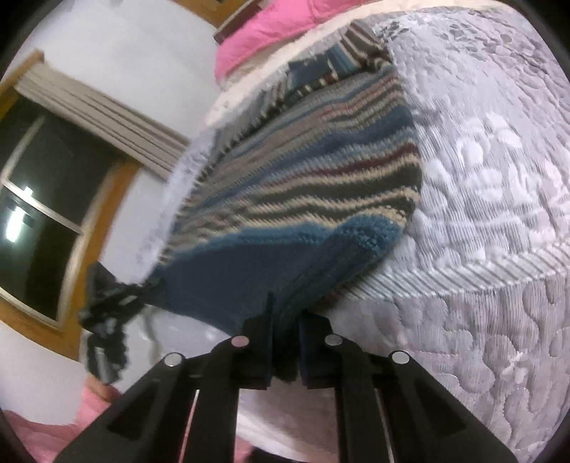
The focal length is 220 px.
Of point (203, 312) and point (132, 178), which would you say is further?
point (132, 178)

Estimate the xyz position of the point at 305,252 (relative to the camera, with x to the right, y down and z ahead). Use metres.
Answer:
(0.015, 0.008, 0.169)

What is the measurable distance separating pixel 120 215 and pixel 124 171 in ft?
1.060

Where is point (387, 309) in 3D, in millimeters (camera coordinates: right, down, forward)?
(63, 42, 120)

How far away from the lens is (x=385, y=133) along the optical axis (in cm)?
14.5

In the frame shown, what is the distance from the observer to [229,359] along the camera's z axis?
67 millimetres

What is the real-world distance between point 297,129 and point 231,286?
0.700 ft

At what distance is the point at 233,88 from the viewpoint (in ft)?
2.796

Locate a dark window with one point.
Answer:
(46, 214)

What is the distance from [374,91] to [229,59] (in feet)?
3.605

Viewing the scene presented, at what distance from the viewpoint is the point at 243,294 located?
0.206 metres

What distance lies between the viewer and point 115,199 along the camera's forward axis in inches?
45.67

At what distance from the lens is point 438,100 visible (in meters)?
0.120

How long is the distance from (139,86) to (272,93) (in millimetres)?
1664

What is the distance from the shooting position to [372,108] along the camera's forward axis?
16.9 centimetres

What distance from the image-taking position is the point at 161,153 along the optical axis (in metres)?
1.272

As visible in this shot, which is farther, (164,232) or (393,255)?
(164,232)

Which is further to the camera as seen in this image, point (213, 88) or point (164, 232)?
point (213, 88)
